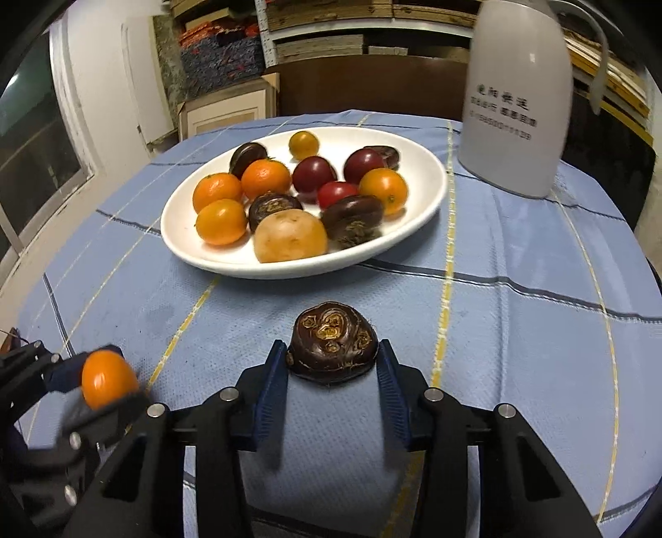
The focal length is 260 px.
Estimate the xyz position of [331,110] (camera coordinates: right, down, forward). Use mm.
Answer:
(-7, -731, 906)

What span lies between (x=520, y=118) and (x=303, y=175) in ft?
0.750

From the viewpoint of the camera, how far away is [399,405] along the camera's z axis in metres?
0.078

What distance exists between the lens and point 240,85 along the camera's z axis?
34.29 inches

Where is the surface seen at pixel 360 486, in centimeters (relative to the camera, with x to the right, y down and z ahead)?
(1.3, 9.2, 8.7)

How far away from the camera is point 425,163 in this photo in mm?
208

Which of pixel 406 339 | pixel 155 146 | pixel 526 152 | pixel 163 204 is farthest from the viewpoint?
pixel 155 146

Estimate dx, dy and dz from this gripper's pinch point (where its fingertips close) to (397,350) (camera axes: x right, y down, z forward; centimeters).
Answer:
(3.4, 0.0, 0.1)

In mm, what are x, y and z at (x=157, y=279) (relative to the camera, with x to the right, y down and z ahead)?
(-153, -2, 184)

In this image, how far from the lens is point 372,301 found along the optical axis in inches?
6.03

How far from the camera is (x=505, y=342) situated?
0.122 m

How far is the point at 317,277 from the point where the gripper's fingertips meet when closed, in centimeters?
5.6

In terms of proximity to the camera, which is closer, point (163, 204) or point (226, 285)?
point (226, 285)

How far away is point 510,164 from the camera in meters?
0.206

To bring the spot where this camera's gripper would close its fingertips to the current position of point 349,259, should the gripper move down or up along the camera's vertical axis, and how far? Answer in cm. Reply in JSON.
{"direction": "up", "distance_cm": 4.8}

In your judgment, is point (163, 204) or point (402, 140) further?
point (163, 204)

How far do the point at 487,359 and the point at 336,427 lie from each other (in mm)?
89

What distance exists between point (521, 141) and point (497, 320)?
0.200m

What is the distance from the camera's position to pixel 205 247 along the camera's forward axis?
18.3 centimetres

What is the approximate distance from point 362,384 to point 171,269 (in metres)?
0.181

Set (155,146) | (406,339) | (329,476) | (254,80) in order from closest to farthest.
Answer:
(329,476), (406,339), (254,80), (155,146)

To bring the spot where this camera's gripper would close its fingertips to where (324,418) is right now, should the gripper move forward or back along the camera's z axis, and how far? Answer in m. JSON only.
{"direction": "back", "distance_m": 0.019}

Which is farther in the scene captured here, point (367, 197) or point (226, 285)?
point (226, 285)

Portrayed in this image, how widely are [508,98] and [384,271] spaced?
0.227 metres

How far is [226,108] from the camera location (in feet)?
3.112

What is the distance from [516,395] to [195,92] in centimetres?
173.6

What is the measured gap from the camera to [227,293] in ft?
0.545
